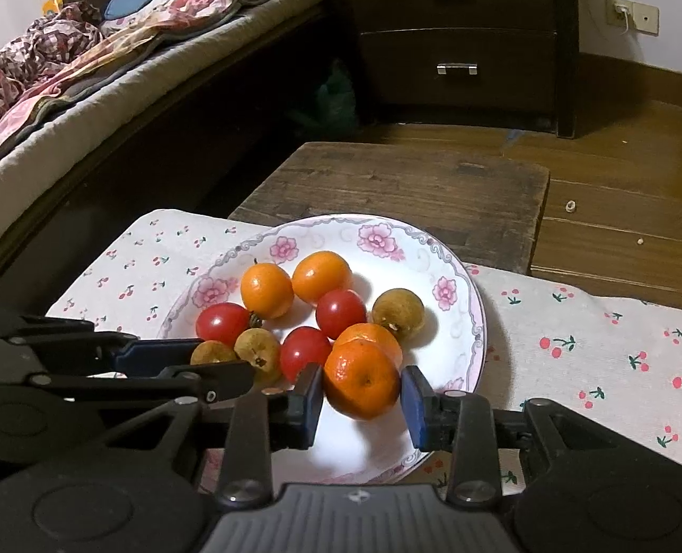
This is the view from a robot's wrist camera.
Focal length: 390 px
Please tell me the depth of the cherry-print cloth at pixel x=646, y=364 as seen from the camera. Looks like 6.2 inches.
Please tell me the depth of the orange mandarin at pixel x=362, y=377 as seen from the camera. Looks like 5.5 inches.
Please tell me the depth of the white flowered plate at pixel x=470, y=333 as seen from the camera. Looks like 7.0 inches.
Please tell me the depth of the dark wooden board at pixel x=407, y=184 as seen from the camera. Looks like 13.6 inches.
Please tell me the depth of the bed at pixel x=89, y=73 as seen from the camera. Looks like 15.7 inches.
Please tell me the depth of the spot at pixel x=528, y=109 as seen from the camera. Looks like 30.8 inches.
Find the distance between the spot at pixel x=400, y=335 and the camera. About 7.7 inches.
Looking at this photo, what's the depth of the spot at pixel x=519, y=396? It's roughly 7.0 inches from the lens.
